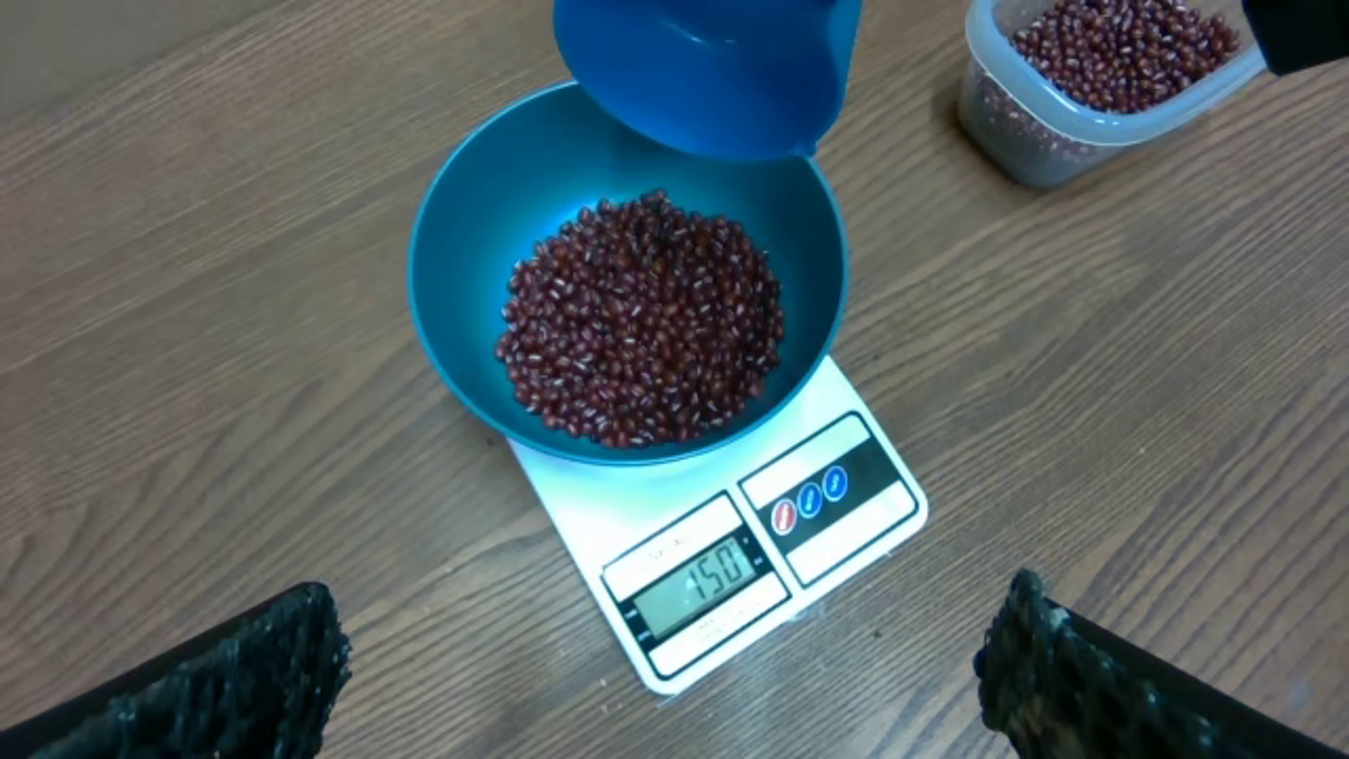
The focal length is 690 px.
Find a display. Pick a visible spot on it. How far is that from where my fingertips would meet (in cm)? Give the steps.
Where the fingertips would meet: at (670, 623), depth ≈ 9.5 cm
Display: at (700, 582), depth ≈ 30.4 cm
Ahead = object depth − fingertip depth = 30.4 − 9.5 = 20.9 cm
Right of the fingertips ≈ 1.1 cm
Down from the fingertips ≈ 5.6 cm
Distance = √(ahead² + right² + down²) = √(20.9² + 1.1² + 5.6²) = 21.7 cm
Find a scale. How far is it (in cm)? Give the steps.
Location: (713, 538)
Edge pixels: (583, 576), (866, 409)
Span in pixels = √((866 − 583)² + (576 − 409)²) = 329 px
Physical span ≈ 15.3 cm
Distance from the camera = focal length × physical span / span in pixels = 690 × 15.3 / 329 = 32.1 cm
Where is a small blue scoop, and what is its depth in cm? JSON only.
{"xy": [713, 72], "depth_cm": 23.9}
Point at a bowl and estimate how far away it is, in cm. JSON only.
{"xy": [551, 159], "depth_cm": 31.2}
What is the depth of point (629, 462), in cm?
23.6
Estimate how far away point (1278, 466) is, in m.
0.342
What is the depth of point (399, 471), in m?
0.338
